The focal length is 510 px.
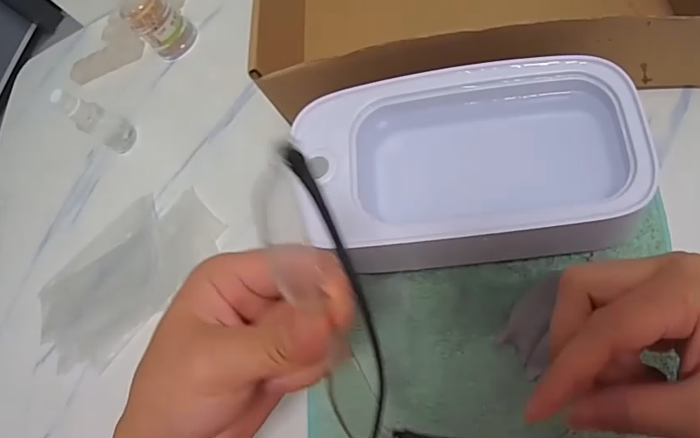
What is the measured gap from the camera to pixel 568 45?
0.919 ft

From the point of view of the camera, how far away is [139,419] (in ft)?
0.677

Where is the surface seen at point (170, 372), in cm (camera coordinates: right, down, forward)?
(-7.6, 6.3, 19.7)

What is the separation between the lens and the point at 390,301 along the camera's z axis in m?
0.330

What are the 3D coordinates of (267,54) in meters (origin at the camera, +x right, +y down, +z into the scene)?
(-0.067, -0.138, 0.406)

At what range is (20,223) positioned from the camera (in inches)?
19.54

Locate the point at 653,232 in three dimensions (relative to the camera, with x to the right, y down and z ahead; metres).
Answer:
(0.196, 0.002, 0.287)

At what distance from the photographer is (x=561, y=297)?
20.2 cm

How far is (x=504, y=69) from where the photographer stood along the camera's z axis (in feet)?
0.945

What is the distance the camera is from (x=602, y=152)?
28.1cm

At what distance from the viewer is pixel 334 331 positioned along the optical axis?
18.8cm

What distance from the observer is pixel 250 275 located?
8.74 inches
